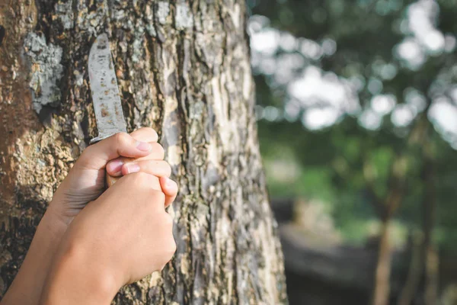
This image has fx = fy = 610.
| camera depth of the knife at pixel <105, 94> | 560mm |
